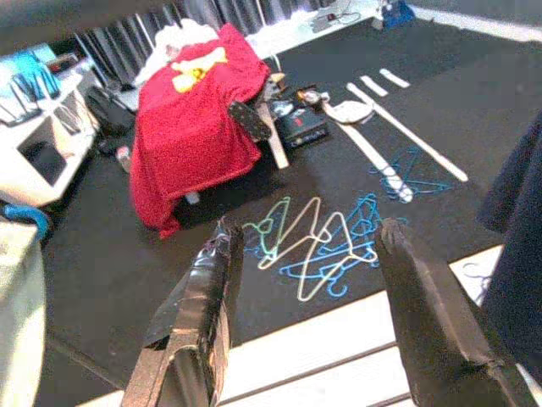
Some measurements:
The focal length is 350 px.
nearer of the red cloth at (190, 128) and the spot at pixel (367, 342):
the spot at pixel (367, 342)
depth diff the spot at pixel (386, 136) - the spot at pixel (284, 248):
31.1cm
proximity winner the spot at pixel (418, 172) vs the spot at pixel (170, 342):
the spot at pixel (170, 342)
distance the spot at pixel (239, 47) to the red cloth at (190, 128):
63.7cm
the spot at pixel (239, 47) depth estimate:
161.2cm
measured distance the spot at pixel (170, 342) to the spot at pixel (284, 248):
111.0cm
